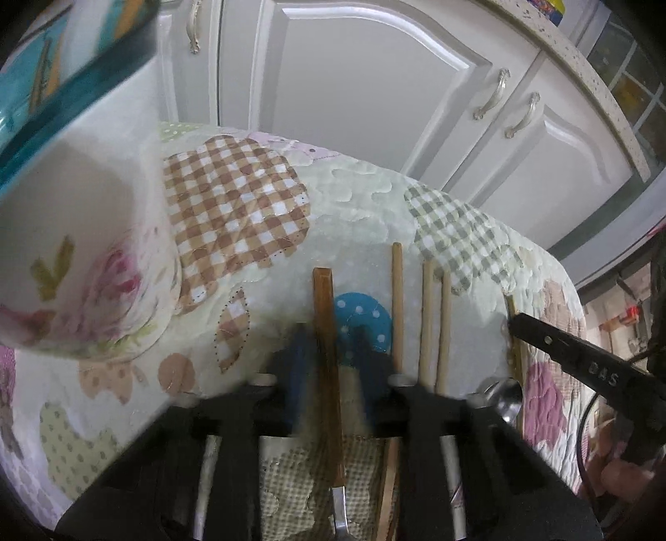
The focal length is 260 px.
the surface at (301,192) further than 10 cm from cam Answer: yep
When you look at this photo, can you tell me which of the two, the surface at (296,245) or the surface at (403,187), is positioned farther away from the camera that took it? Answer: the surface at (403,187)
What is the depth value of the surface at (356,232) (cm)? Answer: 16.1 cm
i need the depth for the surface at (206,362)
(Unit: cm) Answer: 10.7 cm
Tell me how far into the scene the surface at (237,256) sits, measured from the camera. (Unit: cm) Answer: 13.5 cm
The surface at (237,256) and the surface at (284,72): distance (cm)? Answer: 31.6 cm
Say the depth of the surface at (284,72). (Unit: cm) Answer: 28.3 cm
